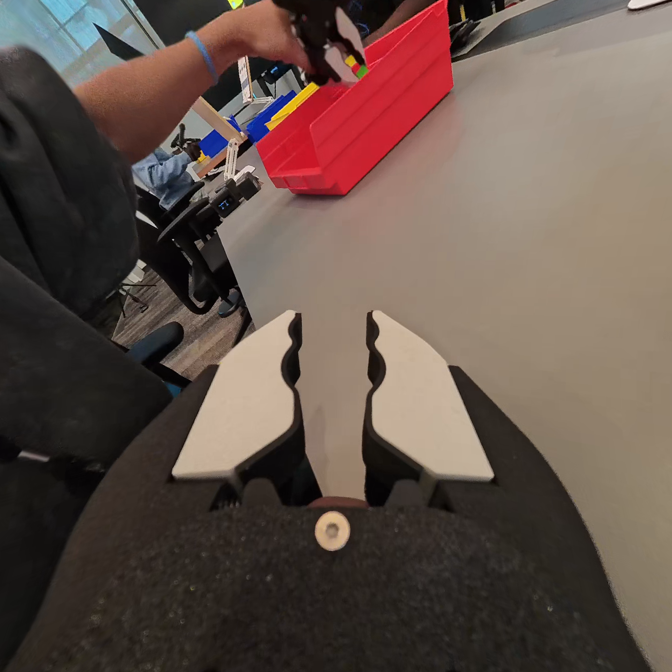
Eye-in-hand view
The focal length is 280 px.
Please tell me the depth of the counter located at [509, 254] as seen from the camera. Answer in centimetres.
around 20.9 centimetres
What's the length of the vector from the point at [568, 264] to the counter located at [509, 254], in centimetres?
around 3.8 centimetres
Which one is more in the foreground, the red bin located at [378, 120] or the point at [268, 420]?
the point at [268, 420]
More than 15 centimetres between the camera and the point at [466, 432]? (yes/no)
no
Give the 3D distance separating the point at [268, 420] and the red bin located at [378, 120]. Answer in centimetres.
around 47.6 centimetres
